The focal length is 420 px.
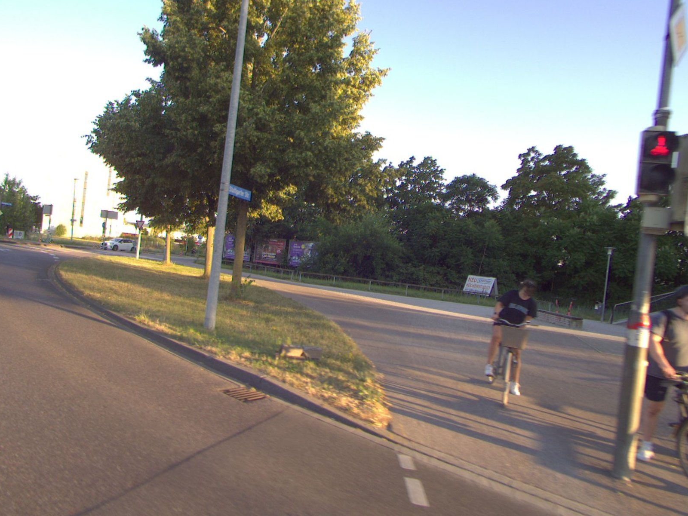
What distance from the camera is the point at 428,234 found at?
135 feet

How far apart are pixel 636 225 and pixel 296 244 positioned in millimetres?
30822

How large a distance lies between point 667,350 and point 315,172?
791 cm

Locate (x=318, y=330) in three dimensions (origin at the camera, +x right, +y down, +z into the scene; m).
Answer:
(-0.59, 1.62, 9.70)

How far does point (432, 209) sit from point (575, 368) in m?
35.9

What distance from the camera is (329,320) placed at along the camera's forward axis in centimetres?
1160

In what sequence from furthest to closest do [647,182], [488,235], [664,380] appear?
[488,235] → [664,380] → [647,182]

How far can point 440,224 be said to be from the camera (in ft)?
135

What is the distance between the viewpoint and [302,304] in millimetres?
15768

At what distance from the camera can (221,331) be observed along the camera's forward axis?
8055 mm

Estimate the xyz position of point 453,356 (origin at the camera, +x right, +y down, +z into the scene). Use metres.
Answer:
(2.25, 1.95, 8.77)

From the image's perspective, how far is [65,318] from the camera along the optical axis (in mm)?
7603

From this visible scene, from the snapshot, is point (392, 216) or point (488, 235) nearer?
point (488, 235)

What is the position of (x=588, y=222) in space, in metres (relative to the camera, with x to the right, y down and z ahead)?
(21.96, -3.01, 39.28)

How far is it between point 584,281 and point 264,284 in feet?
98.1

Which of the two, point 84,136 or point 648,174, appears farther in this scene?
point 84,136

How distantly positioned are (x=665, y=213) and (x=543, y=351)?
7824 mm

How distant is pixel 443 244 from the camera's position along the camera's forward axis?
1566 inches

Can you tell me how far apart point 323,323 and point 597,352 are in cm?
751

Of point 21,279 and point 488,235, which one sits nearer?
point 21,279

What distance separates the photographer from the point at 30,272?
14.1m

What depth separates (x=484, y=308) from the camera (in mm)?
25573

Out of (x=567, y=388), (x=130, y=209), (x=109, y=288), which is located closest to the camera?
(x=567, y=388)
